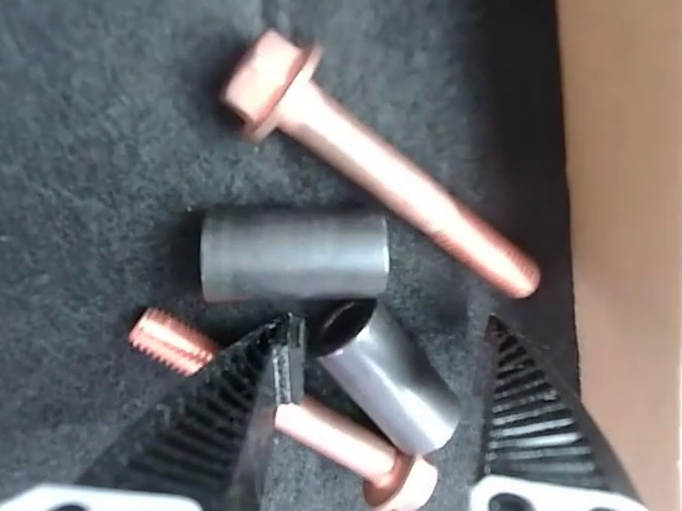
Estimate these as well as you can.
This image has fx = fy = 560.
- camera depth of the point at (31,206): 12.7 cm
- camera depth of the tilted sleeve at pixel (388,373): 14.5 cm
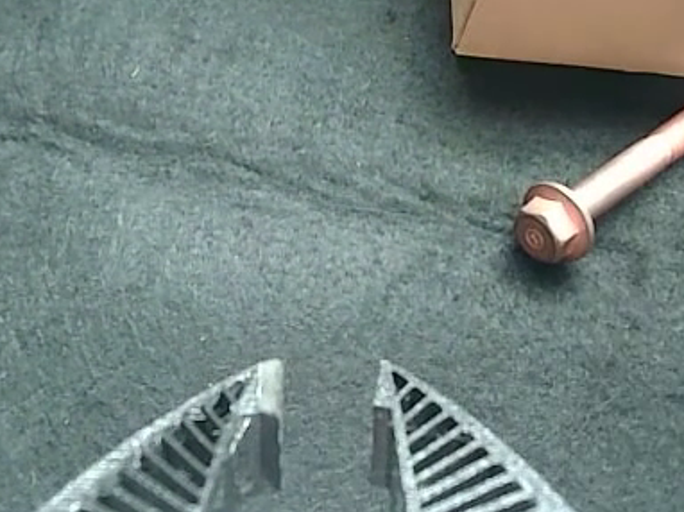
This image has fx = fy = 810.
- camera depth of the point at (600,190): 19.5 cm
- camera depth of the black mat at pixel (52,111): 20.3 cm
